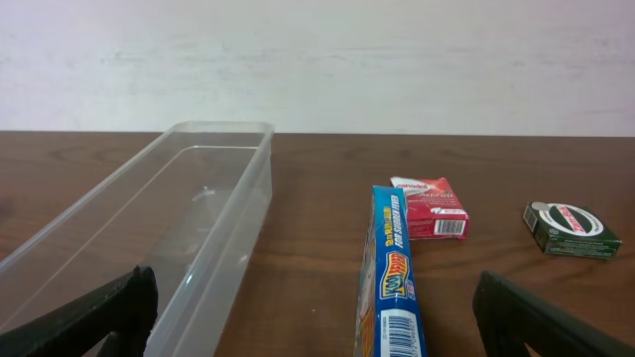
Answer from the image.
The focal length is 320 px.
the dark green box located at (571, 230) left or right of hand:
right
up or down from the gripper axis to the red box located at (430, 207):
down
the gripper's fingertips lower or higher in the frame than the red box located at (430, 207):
lower
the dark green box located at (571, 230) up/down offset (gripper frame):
down: 11.2 cm
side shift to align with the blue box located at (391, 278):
right: 4.1 cm
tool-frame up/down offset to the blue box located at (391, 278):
down: 5.1 cm
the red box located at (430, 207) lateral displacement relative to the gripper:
right: 12.3 cm
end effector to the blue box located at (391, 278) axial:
6.4 cm
